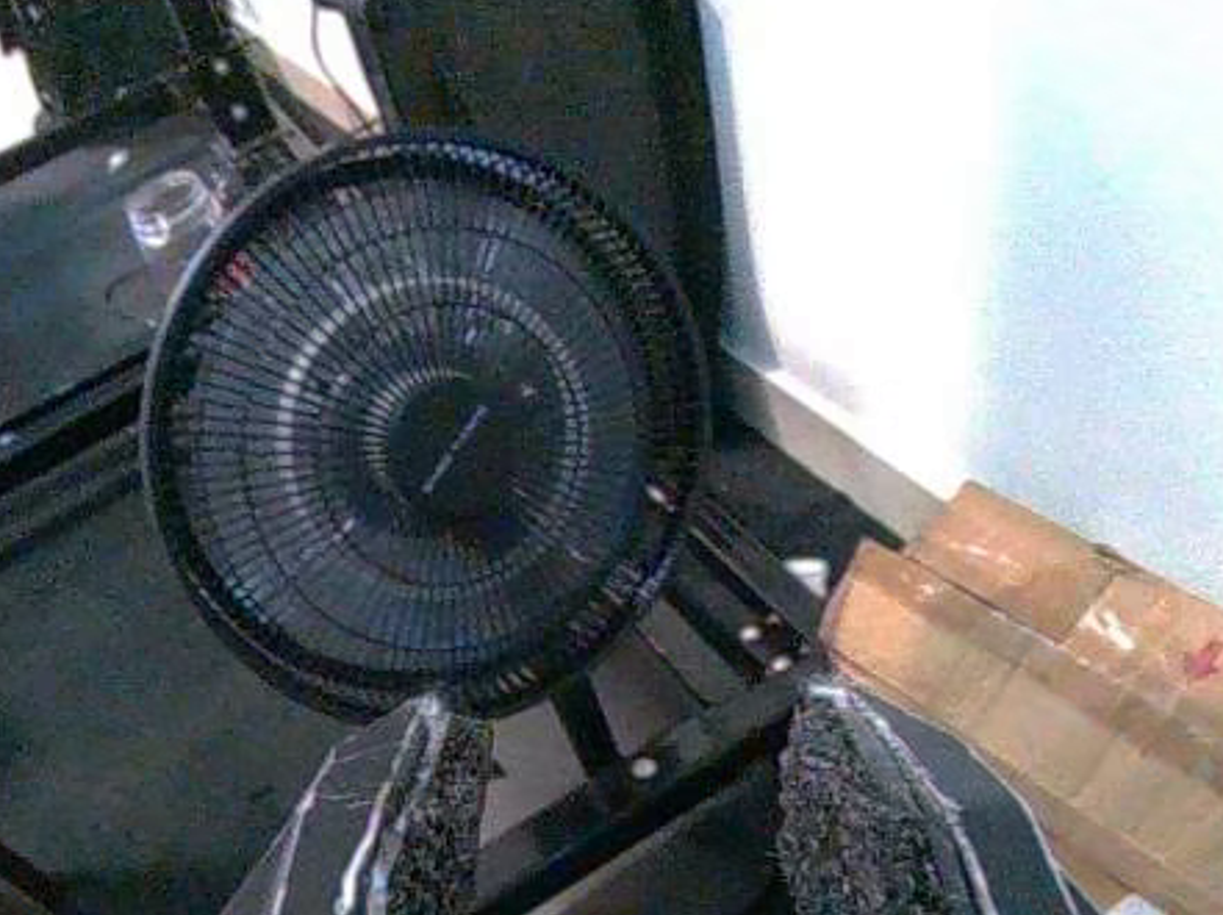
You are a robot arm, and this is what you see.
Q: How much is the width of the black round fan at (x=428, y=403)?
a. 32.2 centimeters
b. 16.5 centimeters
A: a.
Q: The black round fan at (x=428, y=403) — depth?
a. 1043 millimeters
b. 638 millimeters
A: b.
